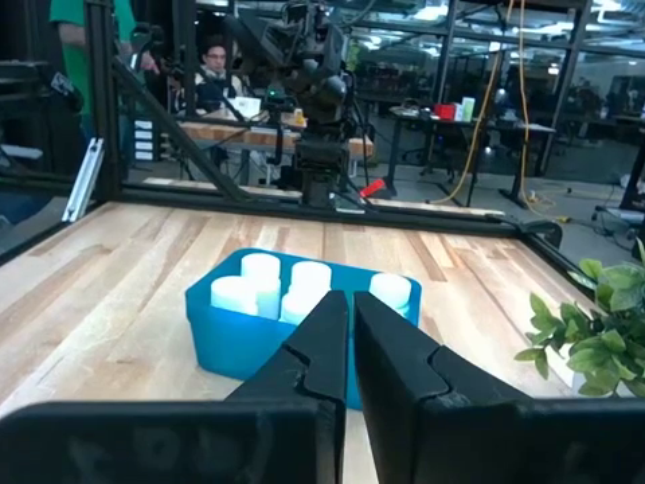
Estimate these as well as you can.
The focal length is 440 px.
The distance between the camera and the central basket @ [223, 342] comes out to 34.3 centimeters.
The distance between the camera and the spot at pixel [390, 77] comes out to 403.7 centimeters.
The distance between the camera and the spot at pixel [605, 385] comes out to 29.4 centimeters.
